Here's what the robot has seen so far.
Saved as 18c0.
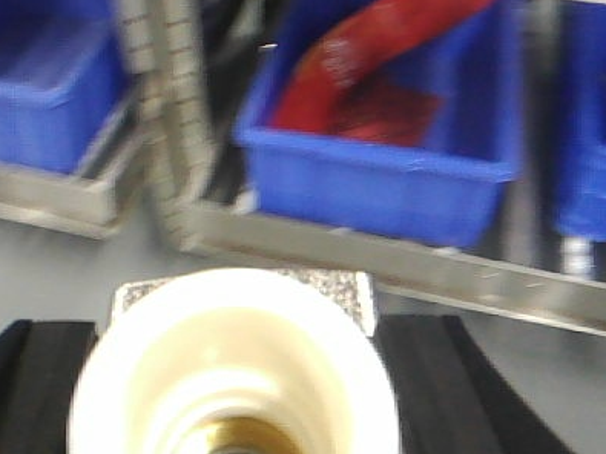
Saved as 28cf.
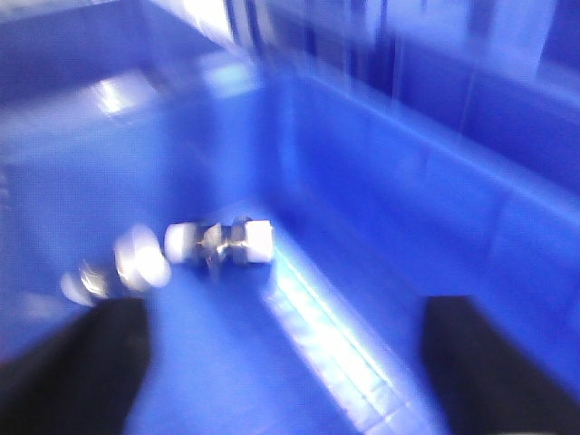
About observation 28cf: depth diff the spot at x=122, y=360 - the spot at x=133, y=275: -334 millimetres.
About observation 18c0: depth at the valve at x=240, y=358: 119 millimetres.
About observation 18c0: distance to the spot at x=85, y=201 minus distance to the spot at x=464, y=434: 1055 millimetres.
